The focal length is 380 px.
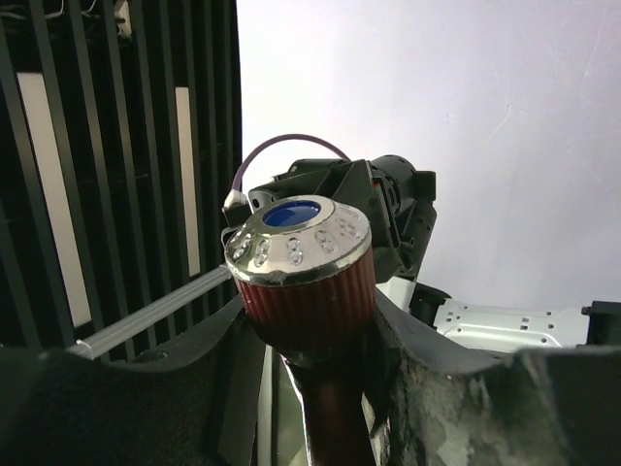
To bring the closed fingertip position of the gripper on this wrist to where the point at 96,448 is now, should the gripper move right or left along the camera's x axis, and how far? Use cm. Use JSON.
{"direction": "left", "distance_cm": 2.1}

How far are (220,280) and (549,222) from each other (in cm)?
76.6

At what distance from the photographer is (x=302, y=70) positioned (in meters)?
0.813

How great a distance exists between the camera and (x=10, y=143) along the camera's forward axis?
56.49 inches

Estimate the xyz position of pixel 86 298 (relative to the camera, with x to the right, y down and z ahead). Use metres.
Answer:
(-1.169, 0.314, 1.938)

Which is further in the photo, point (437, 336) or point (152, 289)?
point (152, 289)

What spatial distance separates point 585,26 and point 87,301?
86.65 inches

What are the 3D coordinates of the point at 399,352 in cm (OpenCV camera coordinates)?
(1.7, 2.3, 7.5)

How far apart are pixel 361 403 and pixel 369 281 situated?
1.60 inches

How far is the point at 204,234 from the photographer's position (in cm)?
262.0

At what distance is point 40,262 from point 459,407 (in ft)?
6.717

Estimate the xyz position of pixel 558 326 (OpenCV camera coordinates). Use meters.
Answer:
(0.280, 0.102, 0.431)

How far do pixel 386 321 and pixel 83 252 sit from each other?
2.091m

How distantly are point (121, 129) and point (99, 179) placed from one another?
0.858ft

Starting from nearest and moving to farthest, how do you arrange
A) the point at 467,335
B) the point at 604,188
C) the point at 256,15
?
1. the point at 467,335
2. the point at 604,188
3. the point at 256,15

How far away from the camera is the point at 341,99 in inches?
31.19

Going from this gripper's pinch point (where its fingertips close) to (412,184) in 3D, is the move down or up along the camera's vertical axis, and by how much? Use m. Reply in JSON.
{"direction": "up", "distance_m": 0.066}

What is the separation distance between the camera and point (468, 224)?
747mm

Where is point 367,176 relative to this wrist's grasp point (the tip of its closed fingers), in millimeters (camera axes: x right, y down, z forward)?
(33, -55, 78)

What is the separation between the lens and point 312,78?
80.6cm

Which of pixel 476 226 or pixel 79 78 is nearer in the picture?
pixel 476 226

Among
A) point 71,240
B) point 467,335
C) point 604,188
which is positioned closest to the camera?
point 467,335

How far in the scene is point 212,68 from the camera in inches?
86.51

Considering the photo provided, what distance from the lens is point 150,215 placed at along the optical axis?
2197 mm

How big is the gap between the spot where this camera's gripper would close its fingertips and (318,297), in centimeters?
5.8

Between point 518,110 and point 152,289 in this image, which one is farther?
point 152,289

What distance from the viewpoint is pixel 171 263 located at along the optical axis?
2.467 m
